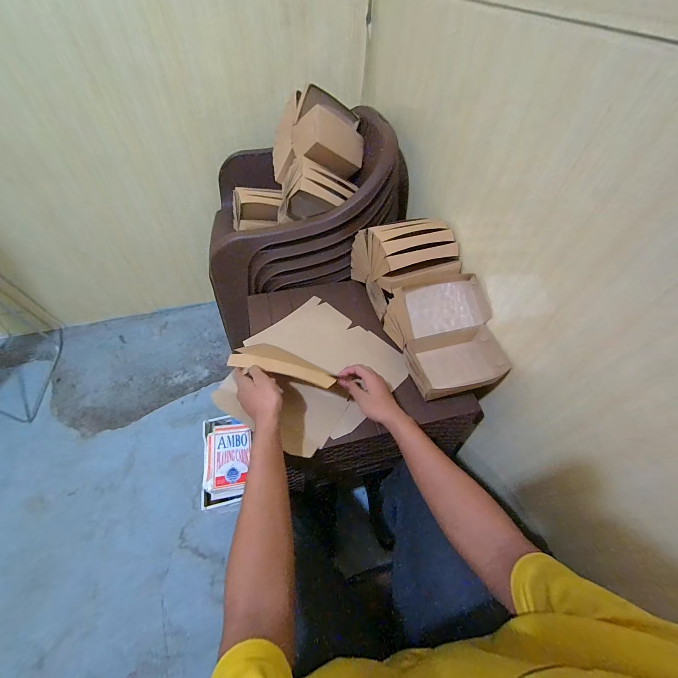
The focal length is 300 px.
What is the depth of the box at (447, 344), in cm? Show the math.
Edge pixels: (426, 284), (463, 392)
Physical size ≈ 23.9 cm
Size in the image = √((463 − 426)² + (392 − 284)²) = 114 px
Distance from the camera = focal length × physical size ÷ size in the image = 300 × 23.9 ÷ 114 = 62.9 cm
